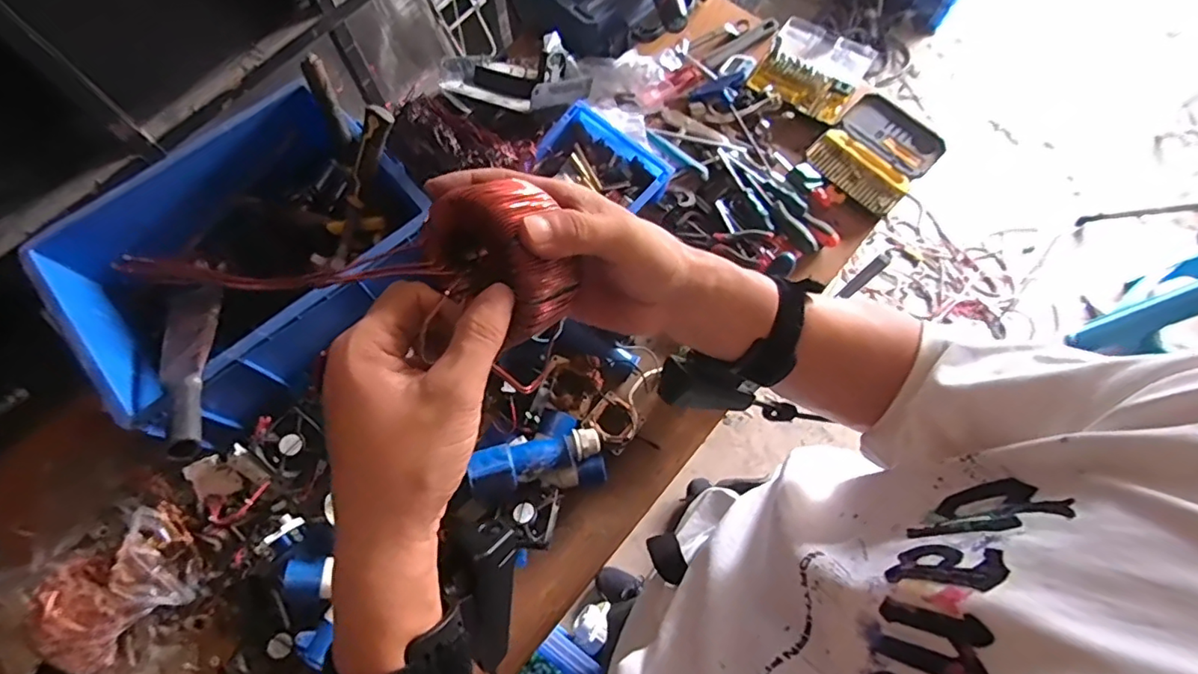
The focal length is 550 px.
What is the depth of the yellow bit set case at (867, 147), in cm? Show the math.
Opposite edges: (910, 115), (840, 191)
Real span ≈ 19.6 cm
Span in pixels = sqrt((910 - 840)^2 + (191 - 115)^2) = 103 px
Distance from the camera = focal length * real span / span in pixels = 550 * 19.6 / 103 = 104.7 cm
